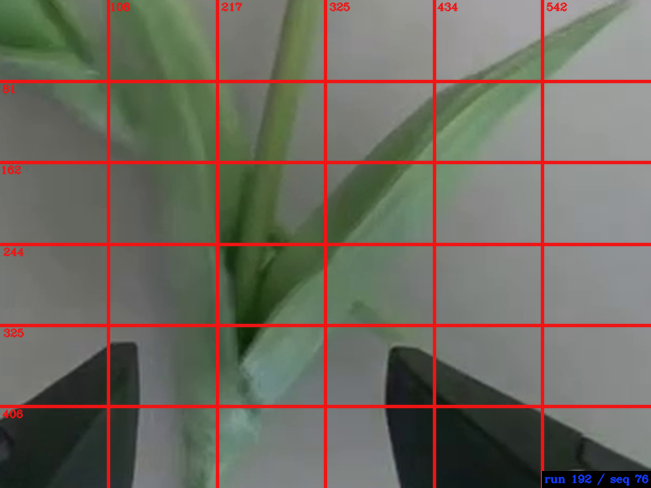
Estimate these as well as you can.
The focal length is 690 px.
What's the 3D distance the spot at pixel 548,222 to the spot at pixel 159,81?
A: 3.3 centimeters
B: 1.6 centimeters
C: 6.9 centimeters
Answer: C
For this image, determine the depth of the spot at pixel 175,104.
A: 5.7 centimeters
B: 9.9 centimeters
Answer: B
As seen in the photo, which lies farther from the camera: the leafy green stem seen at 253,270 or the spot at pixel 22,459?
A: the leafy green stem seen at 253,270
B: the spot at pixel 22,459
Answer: A
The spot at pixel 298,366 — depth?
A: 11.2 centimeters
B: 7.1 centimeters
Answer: A
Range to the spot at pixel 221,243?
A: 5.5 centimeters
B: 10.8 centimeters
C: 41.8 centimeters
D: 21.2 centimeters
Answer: B
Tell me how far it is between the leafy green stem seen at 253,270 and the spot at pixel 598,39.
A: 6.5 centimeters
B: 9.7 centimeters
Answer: A
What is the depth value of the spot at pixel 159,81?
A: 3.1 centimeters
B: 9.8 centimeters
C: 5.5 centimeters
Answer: B
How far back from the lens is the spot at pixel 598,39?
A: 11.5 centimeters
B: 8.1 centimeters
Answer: A
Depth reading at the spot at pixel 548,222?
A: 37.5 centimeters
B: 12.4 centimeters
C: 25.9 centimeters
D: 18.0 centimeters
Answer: B
